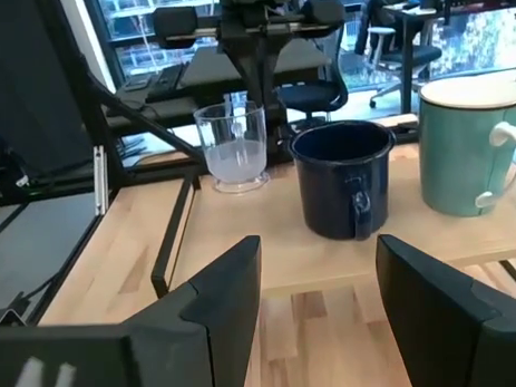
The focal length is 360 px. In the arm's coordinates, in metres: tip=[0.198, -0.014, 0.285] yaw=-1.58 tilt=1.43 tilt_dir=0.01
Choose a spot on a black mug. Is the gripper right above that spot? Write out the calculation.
Black mug: pixel (344, 171)
Going straight down, the gripper lands: below the picture
Gap right in the picture ~ 0.030 m
Gap up in the picture ~ 0.193 m
Picture right, in the arm's axes = (cos(yaw), sin(yaw)) = (cos(-1.58), sin(-1.58)) = (-0.009, -1.000)
Picture up, in the arm's axes = (-sin(yaw), cos(yaw)) = (1.000, -0.009)
Move = gap right * picture right + gap up * picture up = 0.030 * (-0.009, -1.000) + 0.193 * (1.000, -0.009) = (0.193, -0.032) m
Target = tip + move = (0.198, -0.014) + (0.193, -0.032) = (0.391, -0.046) m
Length of the move = sqrt(0.193**2 + (-0.032)**2) = 0.196 m
Lined up (within 0.02 m)? 0.196 >= 0.02, so no
